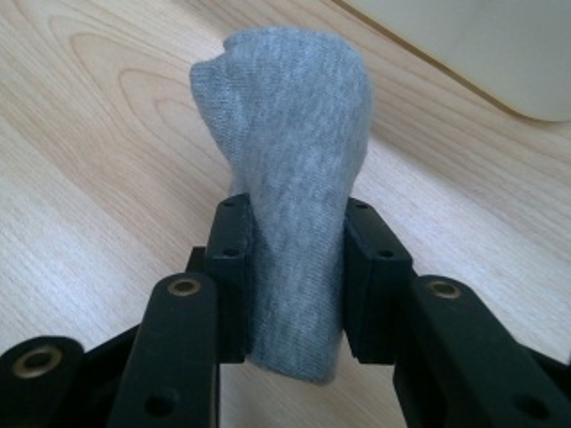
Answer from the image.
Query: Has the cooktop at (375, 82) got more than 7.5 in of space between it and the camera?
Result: No cooktop in view.
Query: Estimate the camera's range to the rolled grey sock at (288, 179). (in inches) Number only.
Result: 3.4
